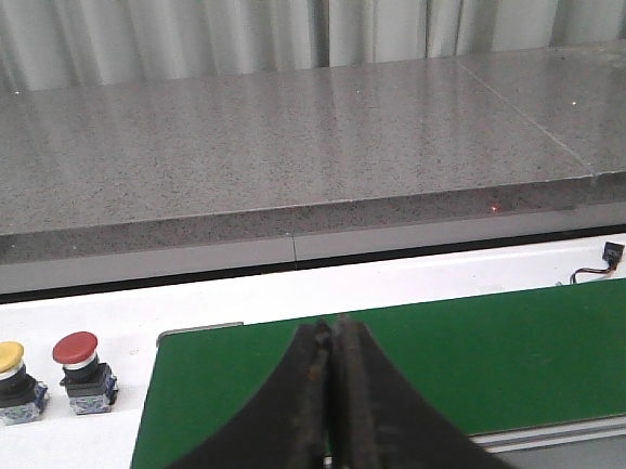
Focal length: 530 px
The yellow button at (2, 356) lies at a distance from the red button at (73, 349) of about 61 millimetres.
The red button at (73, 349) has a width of 37 millimetres.
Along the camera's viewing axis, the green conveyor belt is 437 millimetres out.
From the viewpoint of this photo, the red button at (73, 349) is 472 millimetres away.
